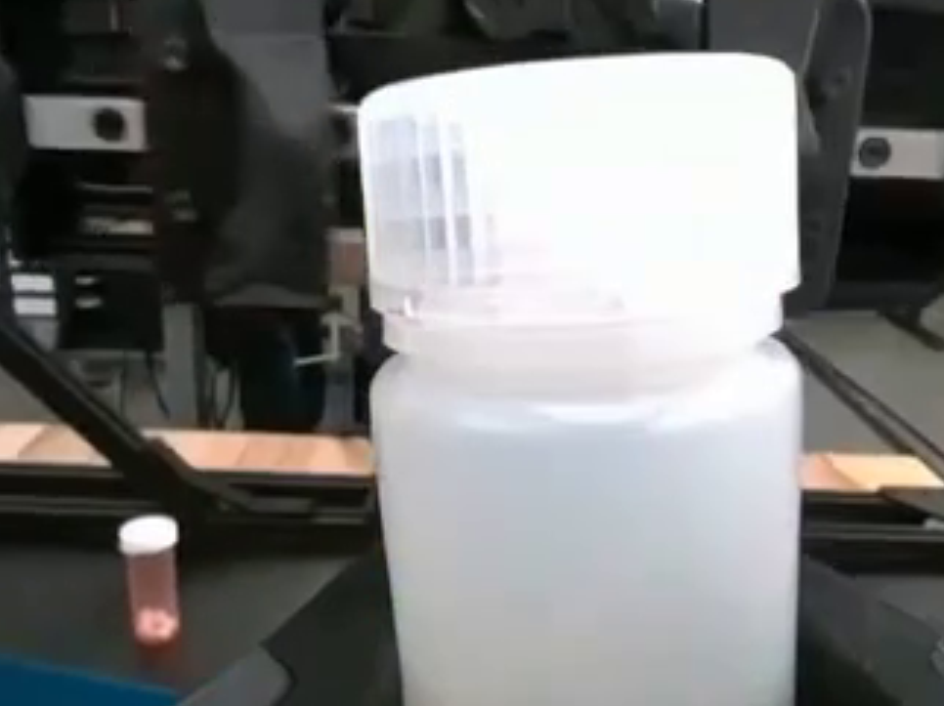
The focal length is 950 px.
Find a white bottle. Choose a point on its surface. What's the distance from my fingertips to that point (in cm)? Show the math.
Where the fingertips would meet: pixel (592, 568), depth ≈ 10.9 cm
White bottle: pixel (579, 183), depth ≈ 6.6 cm
Forward = object depth - fingertip depth = 6.6 - 10.9 = -4.3 cm
Right of the fingertips ≈ -0.5 cm
Down from the fingertips ≈ -3.4 cm
Distance = sqrt(forward^2 + right^2 + down^2) = sqrt((-4.3)^2 + (-0.5)^2 + (-3.4)^2) = 5.5 cm
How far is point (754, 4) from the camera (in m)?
0.15
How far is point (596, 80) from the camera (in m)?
0.07
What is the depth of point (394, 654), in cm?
7.6
